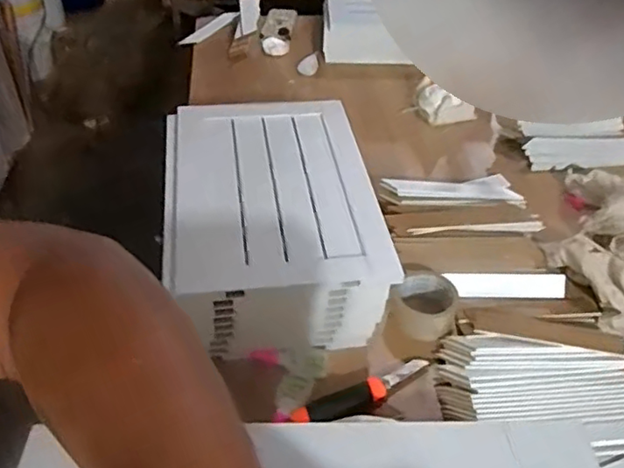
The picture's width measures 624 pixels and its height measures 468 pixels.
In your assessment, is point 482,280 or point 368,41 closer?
point 482,280

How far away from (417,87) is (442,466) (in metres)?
1.148

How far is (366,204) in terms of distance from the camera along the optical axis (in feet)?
2.797

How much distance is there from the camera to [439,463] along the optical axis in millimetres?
289

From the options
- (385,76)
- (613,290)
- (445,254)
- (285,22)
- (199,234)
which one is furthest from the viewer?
(285,22)

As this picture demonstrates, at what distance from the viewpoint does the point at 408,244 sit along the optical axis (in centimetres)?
94.0

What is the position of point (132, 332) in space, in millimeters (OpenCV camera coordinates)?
(-74, 41, 247)

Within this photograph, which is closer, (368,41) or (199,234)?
(199,234)

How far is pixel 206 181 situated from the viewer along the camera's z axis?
86.2 centimetres

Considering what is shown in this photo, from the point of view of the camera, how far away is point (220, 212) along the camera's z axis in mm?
810

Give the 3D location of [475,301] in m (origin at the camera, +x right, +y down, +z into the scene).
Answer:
(0.242, 0.100, 0.885)

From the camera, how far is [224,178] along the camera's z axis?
34.34 inches

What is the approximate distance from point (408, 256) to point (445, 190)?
0.586ft

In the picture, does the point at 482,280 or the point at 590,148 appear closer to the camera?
the point at 482,280

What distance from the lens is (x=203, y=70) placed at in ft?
4.530

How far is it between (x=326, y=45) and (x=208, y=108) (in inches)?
21.34

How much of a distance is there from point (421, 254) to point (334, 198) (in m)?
0.176

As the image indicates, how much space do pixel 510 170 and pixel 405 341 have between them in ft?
1.636

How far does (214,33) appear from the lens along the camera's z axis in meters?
1.546

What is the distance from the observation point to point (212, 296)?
70.6 cm

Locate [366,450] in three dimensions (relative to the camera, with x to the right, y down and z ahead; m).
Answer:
(0.027, 0.106, 0.294)

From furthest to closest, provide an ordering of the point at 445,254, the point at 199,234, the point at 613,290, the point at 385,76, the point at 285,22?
the point at 285,22 > the point at 385,76 > the point at 445,254 > the point at 613,290 > the point at 199,234

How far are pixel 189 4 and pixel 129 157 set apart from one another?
73.2 centimetres
